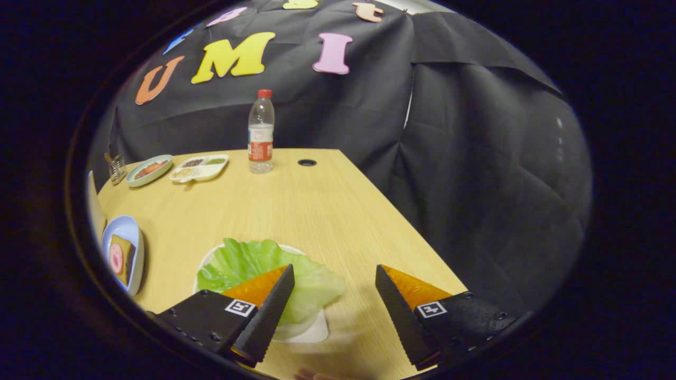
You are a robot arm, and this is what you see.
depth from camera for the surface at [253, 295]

approx. 7.9 cm

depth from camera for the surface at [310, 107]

approx. 62.4 cm

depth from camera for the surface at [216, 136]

approx. 53.3 cm

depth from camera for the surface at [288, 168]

approx. 44.0 cm

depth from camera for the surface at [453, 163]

approx. 52.7 cm

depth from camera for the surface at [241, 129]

approx. 56.7 cm

